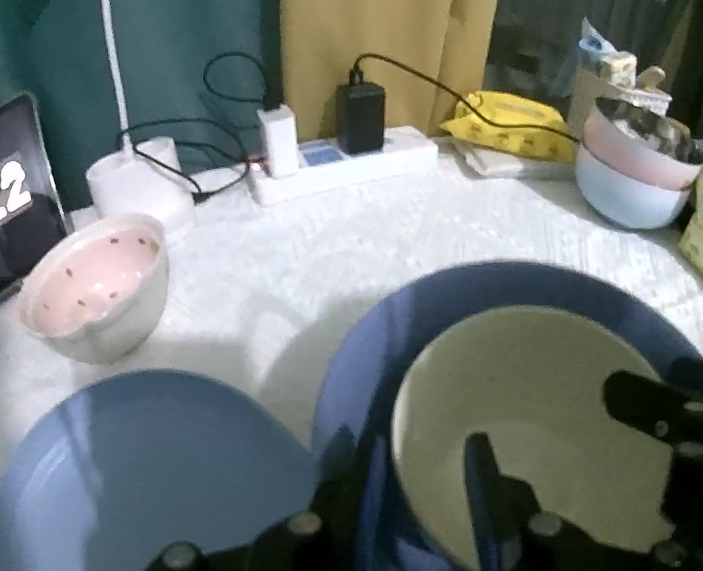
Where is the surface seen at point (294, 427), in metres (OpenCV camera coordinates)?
(-0.032, 0.074, 0.211)

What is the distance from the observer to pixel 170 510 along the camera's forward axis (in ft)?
0.55

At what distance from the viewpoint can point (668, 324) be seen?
0.14 meters

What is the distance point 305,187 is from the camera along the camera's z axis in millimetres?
379

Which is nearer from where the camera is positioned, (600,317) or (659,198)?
(600,317)

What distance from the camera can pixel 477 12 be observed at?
0.35m

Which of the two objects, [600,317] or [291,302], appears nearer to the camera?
[600,317]

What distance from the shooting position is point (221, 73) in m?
0.37

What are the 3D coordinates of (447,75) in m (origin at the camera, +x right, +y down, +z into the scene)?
(0.095, -0.236, 0.411)

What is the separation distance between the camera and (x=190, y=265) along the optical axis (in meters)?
0.32

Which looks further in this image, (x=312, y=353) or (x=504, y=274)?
(x=312, y=353)

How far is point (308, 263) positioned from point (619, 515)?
0.26m

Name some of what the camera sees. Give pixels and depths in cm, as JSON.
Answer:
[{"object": "speckled pink bowl", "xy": [98, 286], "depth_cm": 28.5}, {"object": "light blue plate", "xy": [139, 469], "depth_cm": 17.8}, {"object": "dark blue plate", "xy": [491, 292], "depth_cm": 17.9}, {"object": "round cream bowl", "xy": [531, 421], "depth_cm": 15.8}]

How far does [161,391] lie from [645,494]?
0.728 feet

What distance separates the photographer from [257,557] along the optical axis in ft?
0.21

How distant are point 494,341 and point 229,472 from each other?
0.14m

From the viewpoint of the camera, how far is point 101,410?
18.8 centimetres

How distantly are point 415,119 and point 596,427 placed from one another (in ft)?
1.30
